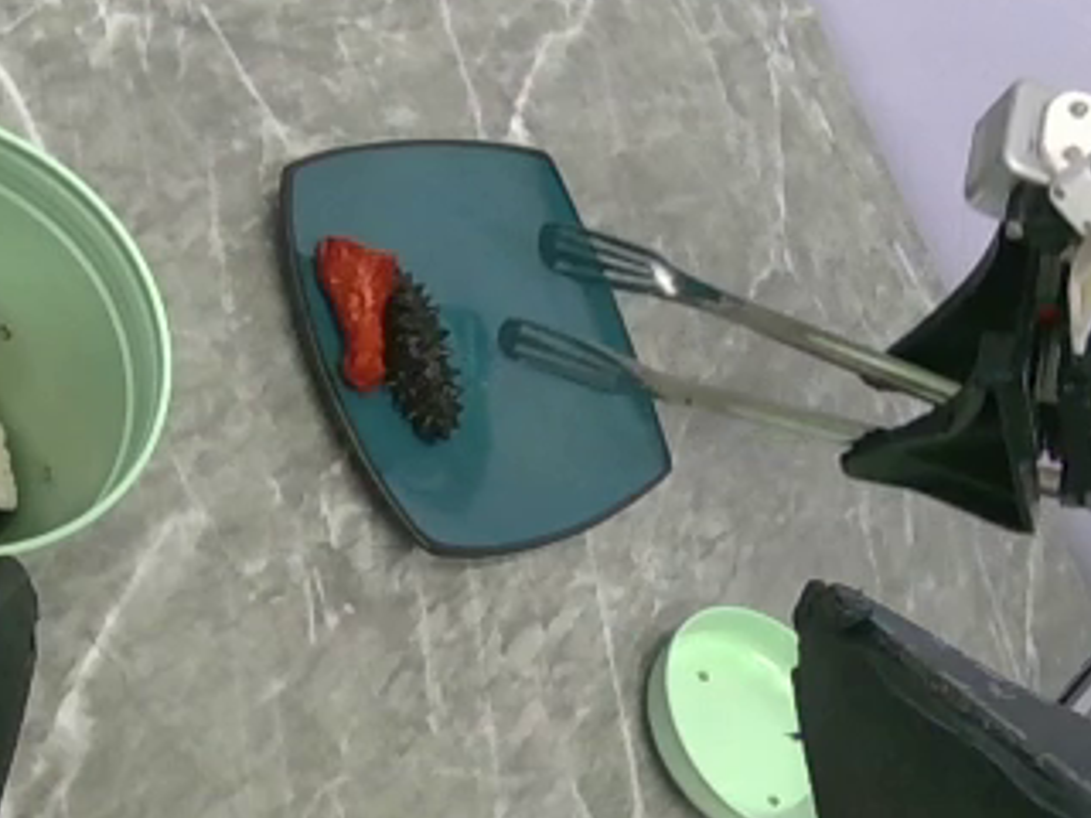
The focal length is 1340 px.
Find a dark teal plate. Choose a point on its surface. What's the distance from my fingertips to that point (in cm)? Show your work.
Where the fingertips would meet: pixel (409, 607), depth ≈ 14.9 cm
Dark teal plate: pixel (547, 458), depth ≈ 59.0 cm
Ahead = object depth − fingertip depth = 59.0 − 14.9 = 44.1 cm
Right of the fingertips ≈ 4.3 cm
Down from the fingertips ≈ -1.3 cm
Total distance = √(ahead² + right² + down²) = √(44.1² + 4.3² + (-1.3)²) = 44.3 cm
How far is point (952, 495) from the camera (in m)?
0.524
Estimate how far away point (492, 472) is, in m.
0.566
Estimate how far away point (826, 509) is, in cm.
74.7
